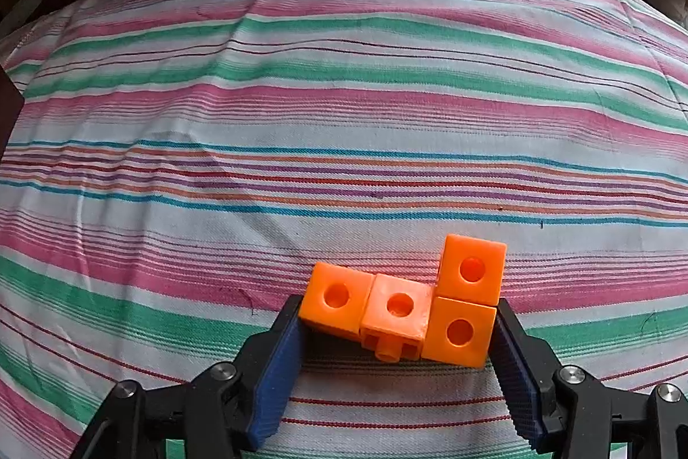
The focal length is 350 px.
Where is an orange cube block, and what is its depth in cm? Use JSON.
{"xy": [471, 274], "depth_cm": 10.8}
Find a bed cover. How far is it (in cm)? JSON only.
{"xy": [221, 130], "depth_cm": 15.1}
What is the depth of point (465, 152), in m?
0.16
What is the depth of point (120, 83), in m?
0.16
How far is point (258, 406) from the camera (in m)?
0.07
